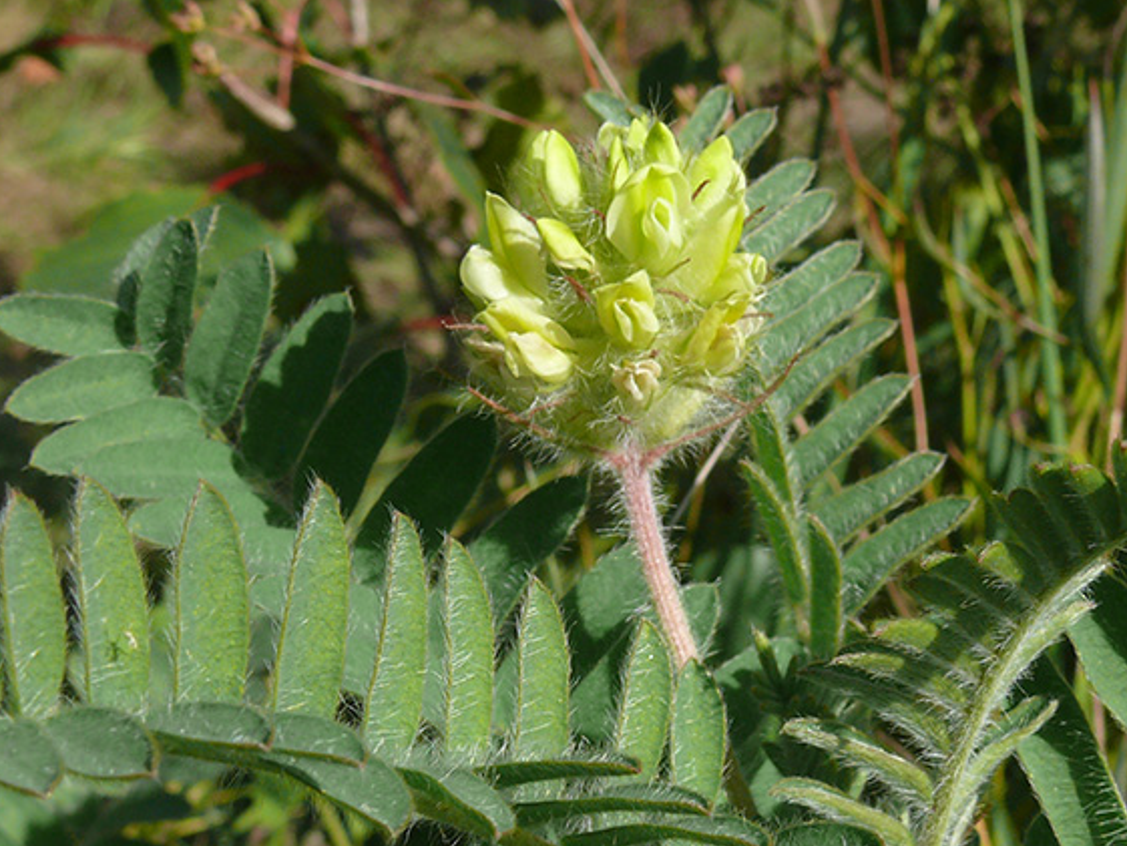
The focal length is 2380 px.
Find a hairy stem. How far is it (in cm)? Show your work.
Location: (653, 549)
Endpoints: (625, 453), (686, 666)
Size in pixels = √((686 - 625)² + (666 - 453)²) = 222 px
Real size ≈ 2.0 cm
Distance = focal length × real size / size in pixels = 2380 × 2.0 / 222 = 21.4 cm
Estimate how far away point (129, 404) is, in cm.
23.4
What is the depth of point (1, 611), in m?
0.181
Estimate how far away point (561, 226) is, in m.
0.203
